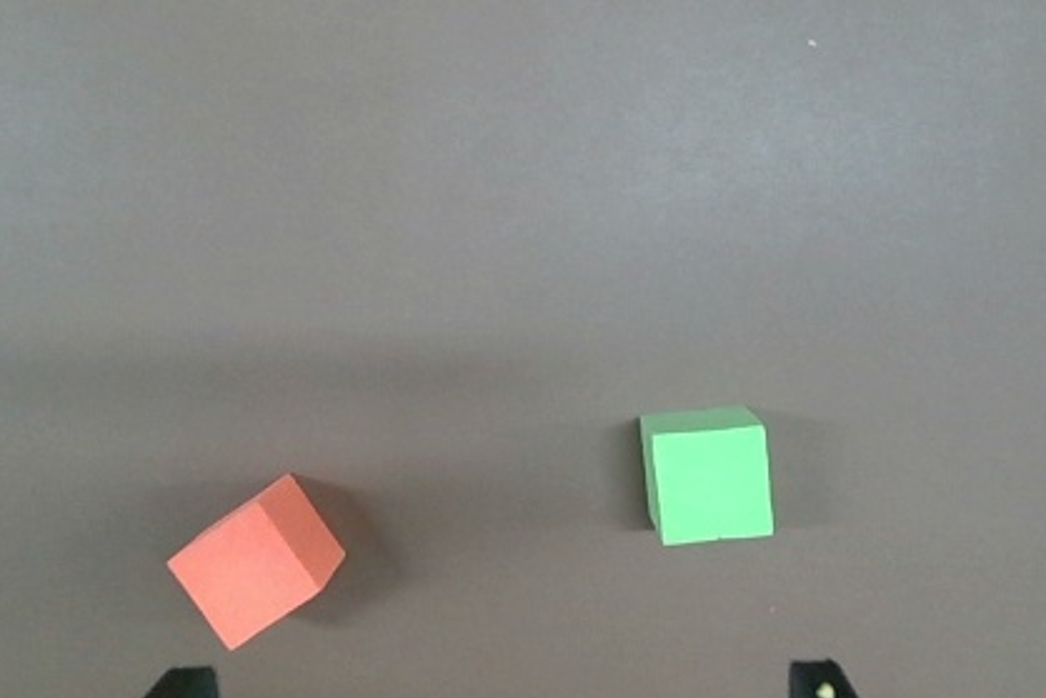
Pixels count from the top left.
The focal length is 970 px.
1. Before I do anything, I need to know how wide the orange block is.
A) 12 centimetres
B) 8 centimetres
B) 8 centimetres
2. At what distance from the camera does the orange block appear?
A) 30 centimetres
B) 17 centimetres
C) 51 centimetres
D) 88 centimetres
C) 51 centimetres
